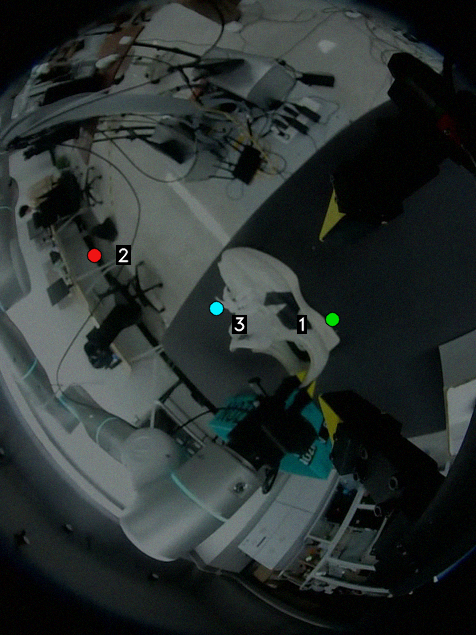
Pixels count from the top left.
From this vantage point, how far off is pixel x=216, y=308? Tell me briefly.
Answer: Roughly 0.564 m from the viewpoint.
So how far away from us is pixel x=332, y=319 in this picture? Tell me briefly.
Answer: Depth: 0.376 m.
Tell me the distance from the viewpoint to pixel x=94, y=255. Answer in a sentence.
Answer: It's about 3.036 m away.
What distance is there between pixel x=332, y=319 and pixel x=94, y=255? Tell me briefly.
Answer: Roughly 4.105 m.
